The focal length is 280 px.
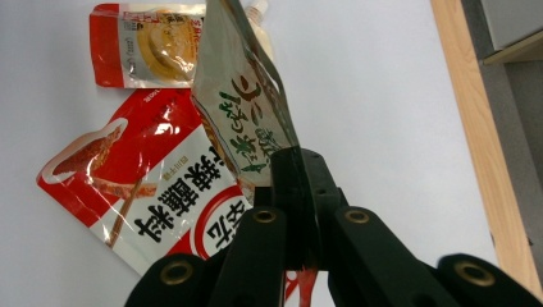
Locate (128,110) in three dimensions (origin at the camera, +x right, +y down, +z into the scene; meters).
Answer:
(-0.123, -0.037, 0.240)

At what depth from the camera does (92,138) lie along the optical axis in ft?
0.755

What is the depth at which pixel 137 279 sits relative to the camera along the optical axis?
0.755 ft

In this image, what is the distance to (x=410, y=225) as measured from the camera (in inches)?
12.27

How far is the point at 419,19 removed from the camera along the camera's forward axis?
36.9cm

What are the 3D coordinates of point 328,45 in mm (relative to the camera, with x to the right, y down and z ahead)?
(67, -125, 321)

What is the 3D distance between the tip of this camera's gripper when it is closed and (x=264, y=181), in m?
0.047

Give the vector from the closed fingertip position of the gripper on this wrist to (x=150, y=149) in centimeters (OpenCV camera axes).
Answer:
(-11.0, -1.0, 12.1)

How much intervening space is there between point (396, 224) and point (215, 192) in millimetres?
202

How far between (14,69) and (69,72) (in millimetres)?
39

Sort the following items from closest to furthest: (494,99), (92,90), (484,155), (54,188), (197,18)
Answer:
(54,188)
(92,90)
(197,18)
(484,155)
(494,99)

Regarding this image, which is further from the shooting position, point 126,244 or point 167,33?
point 167,33

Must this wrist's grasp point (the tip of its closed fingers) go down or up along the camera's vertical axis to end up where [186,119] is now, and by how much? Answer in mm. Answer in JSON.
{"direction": "up", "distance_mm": 36}

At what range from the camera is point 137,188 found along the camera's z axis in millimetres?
227

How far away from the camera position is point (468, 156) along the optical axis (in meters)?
0.352

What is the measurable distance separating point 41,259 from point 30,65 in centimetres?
16.0

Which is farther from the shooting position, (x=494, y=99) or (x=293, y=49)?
(x=494, y=99)

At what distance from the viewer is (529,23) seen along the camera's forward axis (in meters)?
1.086

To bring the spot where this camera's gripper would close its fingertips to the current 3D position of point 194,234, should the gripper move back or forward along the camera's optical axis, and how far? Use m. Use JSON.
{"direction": "forward", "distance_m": 0.127}

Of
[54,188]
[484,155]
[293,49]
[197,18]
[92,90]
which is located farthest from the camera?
[484,155]

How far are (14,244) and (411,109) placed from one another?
16.11 inches

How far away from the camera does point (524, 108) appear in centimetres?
129.5

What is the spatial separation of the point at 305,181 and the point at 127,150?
190 mm

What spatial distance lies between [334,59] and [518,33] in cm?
128.9

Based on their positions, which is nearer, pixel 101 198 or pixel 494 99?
pixel 101 198

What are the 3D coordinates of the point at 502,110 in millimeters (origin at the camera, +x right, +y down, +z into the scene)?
(1051, -192, 1252)

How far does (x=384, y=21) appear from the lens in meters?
0.351
